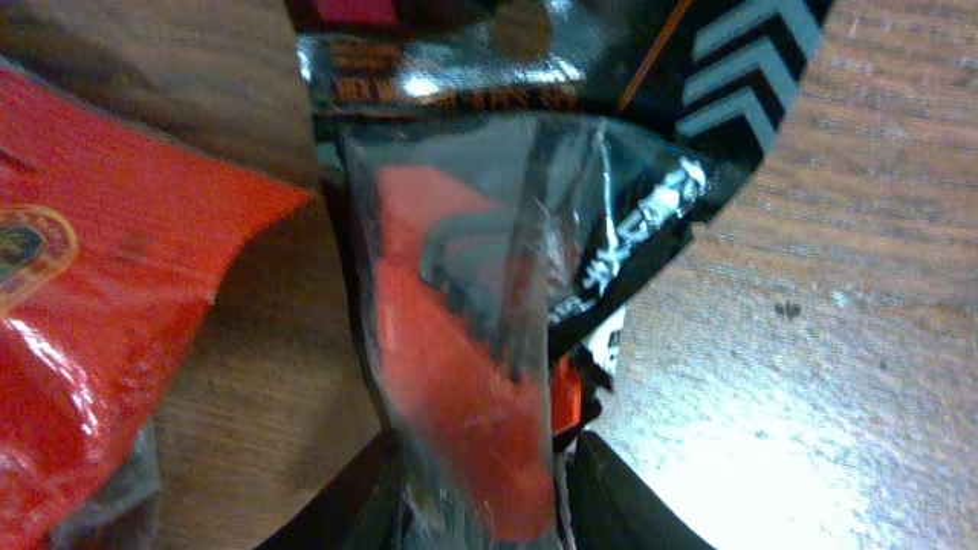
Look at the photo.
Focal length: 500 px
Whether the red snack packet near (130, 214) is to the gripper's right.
No

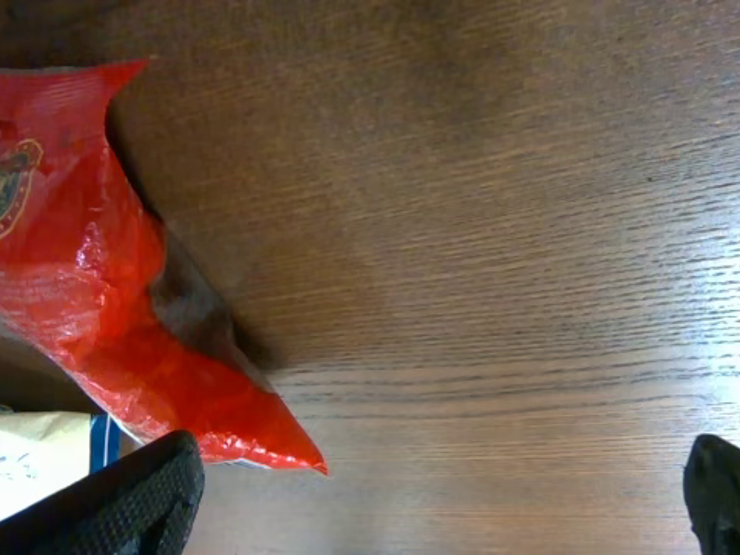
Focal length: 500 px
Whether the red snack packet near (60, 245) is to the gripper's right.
No

